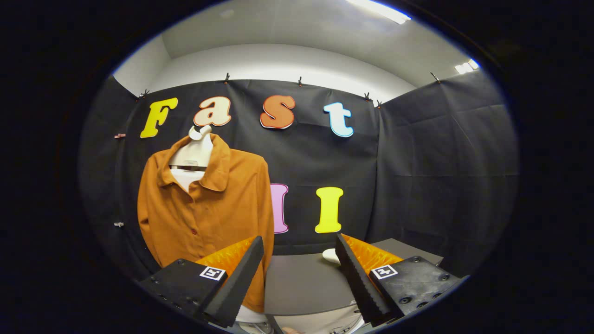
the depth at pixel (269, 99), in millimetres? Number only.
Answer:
832
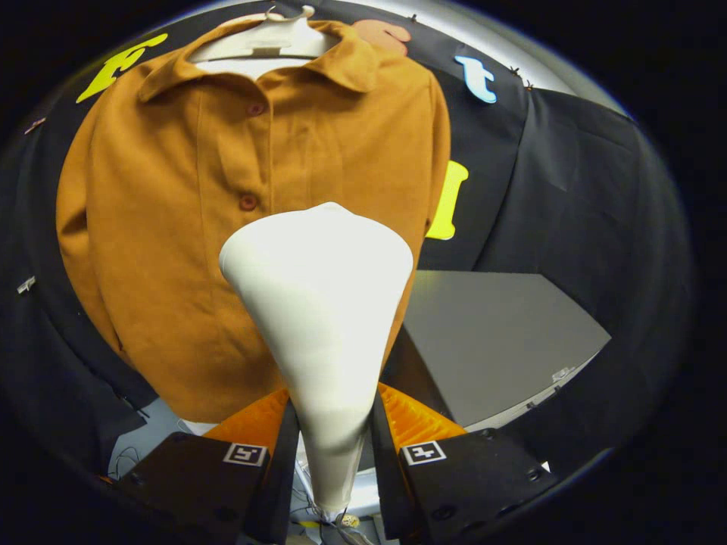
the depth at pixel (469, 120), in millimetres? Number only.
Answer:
575
